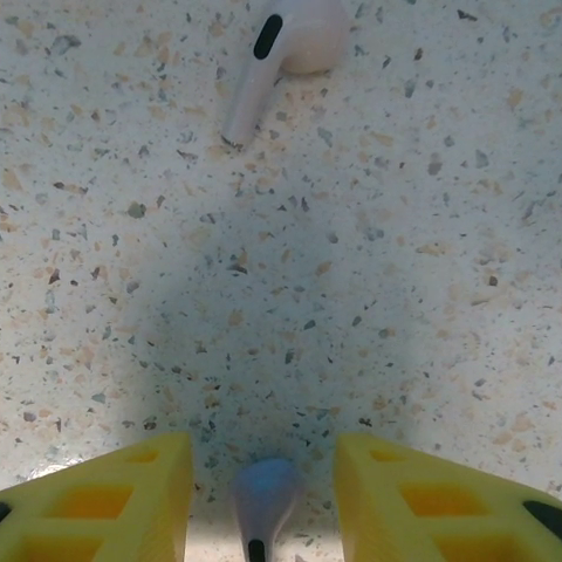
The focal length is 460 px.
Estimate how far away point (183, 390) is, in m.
0.10
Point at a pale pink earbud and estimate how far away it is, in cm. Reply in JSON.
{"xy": [278, 48], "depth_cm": 8.2}
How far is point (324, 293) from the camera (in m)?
0.10
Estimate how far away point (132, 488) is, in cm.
6.9
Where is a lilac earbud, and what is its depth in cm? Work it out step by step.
Pixel: (264, 493)
Edge pixels: (235, 509), (292, 509)
Size in the image = 292 - 235 = 57 px
Physical size ~ 1.2 cm
Depth = focal length * physical size / size in the image = 460 * 1.2 / 57 = 9.7 cm
